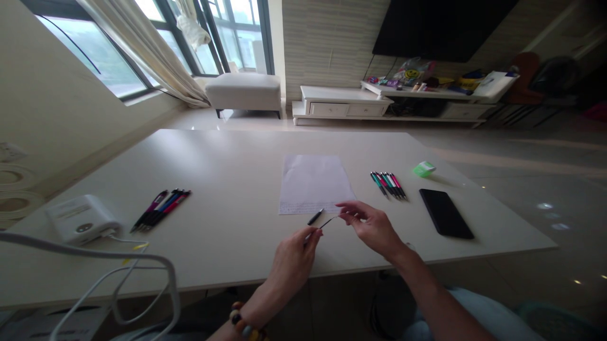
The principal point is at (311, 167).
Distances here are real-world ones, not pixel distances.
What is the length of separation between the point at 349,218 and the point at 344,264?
0.132 m

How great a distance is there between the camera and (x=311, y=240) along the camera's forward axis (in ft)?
0.882

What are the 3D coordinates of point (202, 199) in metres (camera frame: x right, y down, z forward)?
(-0.966, 0.372, 1.332)

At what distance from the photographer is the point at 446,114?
5.689ft

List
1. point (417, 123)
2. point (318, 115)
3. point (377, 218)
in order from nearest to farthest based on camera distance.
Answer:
point (377, 218), point (318, 115), point (417, 123)

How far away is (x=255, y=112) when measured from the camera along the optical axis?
163.9 centimetres

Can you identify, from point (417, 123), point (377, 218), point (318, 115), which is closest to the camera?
point (377, 218)

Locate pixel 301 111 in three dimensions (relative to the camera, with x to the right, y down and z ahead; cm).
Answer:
(-10.5, -77.9, 157.0)

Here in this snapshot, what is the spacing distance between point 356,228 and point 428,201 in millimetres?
309

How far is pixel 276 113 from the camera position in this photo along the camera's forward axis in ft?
5.396

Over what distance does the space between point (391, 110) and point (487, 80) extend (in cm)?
89.7

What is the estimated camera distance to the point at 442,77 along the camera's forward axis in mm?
1610

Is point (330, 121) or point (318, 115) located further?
point (330, 121)

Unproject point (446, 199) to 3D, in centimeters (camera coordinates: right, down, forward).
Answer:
(39.3, 12.3, 43.6)

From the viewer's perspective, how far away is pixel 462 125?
6.598 feet

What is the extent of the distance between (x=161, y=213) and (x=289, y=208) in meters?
0.298

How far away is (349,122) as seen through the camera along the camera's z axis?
1.754 meters

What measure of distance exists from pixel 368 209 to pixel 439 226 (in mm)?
265

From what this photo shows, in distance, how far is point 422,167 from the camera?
50.6 cm

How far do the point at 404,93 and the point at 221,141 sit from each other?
80.45 inches

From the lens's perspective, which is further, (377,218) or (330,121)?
(330,121)

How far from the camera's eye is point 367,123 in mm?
1729

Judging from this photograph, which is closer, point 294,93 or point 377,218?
point 377,218
